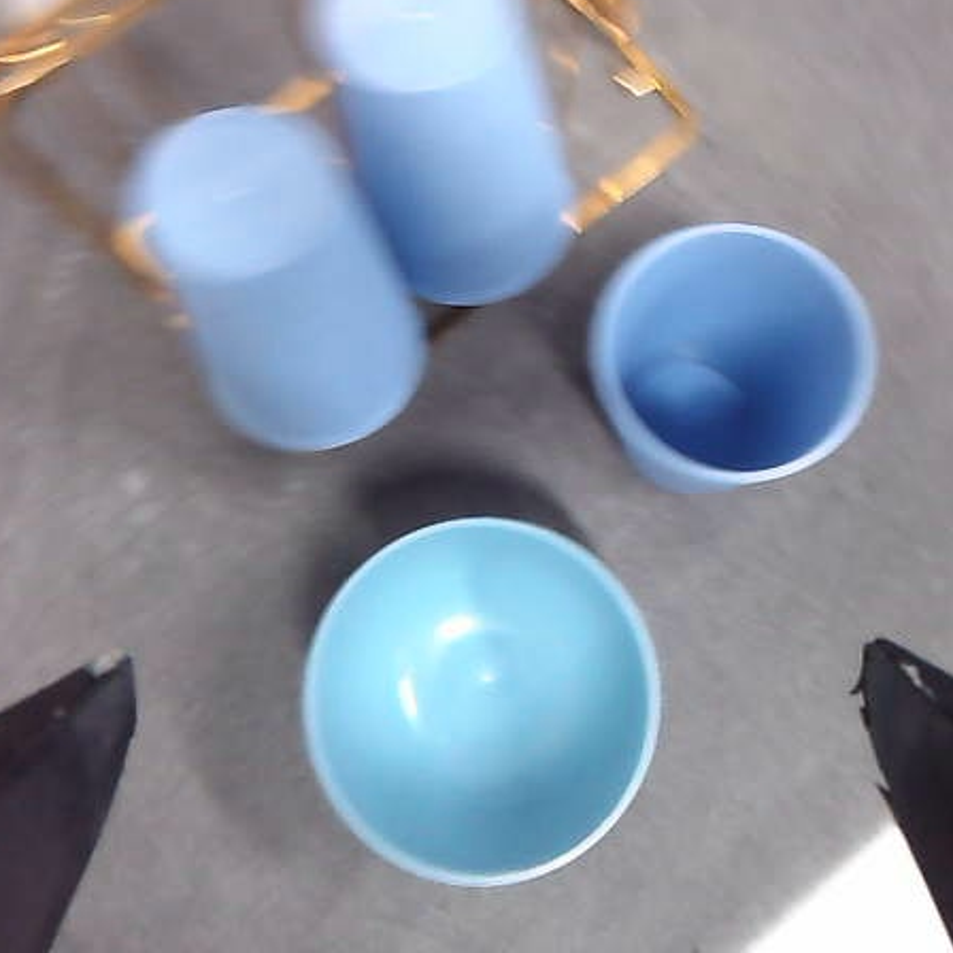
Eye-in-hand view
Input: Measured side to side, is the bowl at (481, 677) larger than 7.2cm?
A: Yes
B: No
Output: A
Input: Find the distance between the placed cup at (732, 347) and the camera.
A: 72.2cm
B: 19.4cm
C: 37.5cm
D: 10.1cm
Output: C
